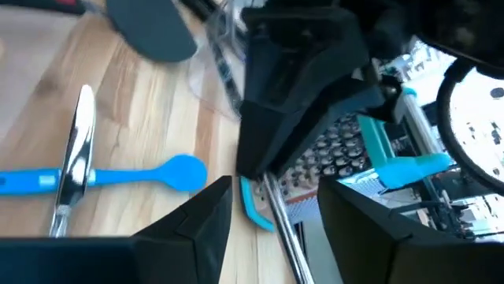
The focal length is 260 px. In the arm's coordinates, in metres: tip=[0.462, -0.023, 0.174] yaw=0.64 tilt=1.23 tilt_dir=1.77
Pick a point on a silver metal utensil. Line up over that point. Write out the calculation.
Silver metal utensil: at (75, 168)
Going straight down, the gripper lands at: (85, 257)
Gap right in the picture ≈ -0.038 m
Gap up in the picture ≈ 0.059 m
Picture right, in the arm's axes = (cos(yaw), sin(yaw)) = (cos(0.64), sin(0.64)) = (0.802, 0.597)
Picture up, in the arm's axes = (-sin(yaw), cos(yaw)) = (-0.597, 0.802)
Move = gap right × picture right + gap up × picture up = -0.038 × (0.802, 0.597) + 0.059 × (-0.597, 0.802) = (-0.066, 0.025) m
Target = tip + move = (0.462, -0.023) + (-0.066, 0.025) = (0.396, 0.002) m
Length of the move = √((-0.066)² + 0.025²) = 0.071 m
Lined up already (within 0.02 m)? 0.071 ≥ 0.02, so no
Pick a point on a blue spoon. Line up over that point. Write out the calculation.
Blue spoon: at (183, 172)
Going straight down, the gripper lands at: (85, 257)
Gap right in the picture ≈ 0.063 m
Gap up in the picture ≈ 0.104 m
Picture right, in the arm's axes = (cos(yaw), sin(yaw)) = (cos(0.64), sin(0.64)) = (0.802, 0.597)
Picture up, in the arm's axes = (-sin(yaw), cos(yaw)) = (-0.597, 0.802)
Move = gap right × picture right + gap up × picture up = 0.063 × (0.802, 0.597) + 0.104 × (-0.597, 0.802) = (-0.012, 0.121) m
Target = tip + move = (0.462, -0.023) + (-0.012, 0.121) = (0.450, 0.098) m
Length of the move = √((-0.012)² + 0.121²) = 0.122 m
Lined up already (within 0.02 m)? 0.122 ≥ 0.02, so no
